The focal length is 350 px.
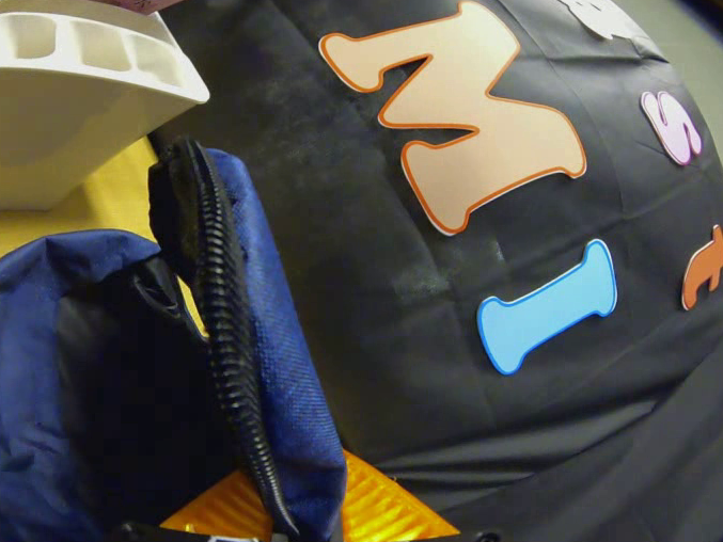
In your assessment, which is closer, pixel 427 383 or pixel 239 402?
pixel 239 402

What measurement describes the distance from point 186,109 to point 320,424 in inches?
10.73

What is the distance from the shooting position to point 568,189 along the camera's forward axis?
1.466 ft

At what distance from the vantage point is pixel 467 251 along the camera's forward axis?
47.7 centimetres

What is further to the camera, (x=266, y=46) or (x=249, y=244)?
(x=266, y=46)

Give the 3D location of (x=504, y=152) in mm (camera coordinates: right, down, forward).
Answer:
(207, -196, 433)

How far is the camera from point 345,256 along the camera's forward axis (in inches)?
19.26

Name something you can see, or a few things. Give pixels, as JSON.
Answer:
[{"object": "bookshelf", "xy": [16, 123]}]

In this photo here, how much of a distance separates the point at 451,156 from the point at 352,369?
397 mm

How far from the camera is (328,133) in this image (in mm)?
449

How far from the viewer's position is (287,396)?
87 millimetres

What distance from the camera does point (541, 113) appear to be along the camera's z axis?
40.8 centimetres

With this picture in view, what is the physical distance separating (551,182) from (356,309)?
1.230 feet

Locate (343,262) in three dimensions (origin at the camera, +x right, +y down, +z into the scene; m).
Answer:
(-0.026, -0.013, 0.491)

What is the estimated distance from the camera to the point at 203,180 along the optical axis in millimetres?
92

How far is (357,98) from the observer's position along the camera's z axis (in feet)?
1.40

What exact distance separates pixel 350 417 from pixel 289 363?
53.2 centimetres

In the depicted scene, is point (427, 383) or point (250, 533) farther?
point (427, 383)
